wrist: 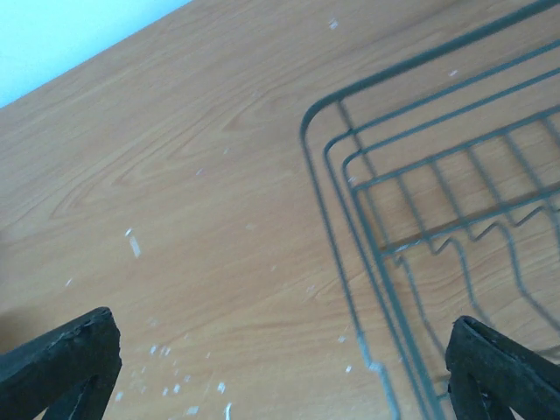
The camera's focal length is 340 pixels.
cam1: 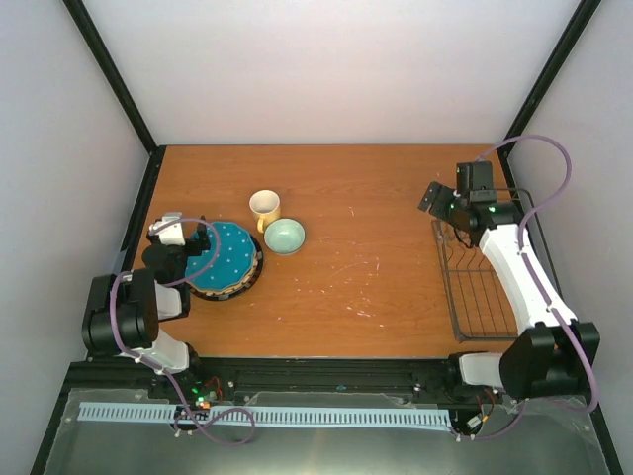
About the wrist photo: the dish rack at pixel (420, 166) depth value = 11.6 inches.
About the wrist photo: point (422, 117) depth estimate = 11.9 inches.
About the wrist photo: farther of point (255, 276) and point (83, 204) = Point (83, 204).
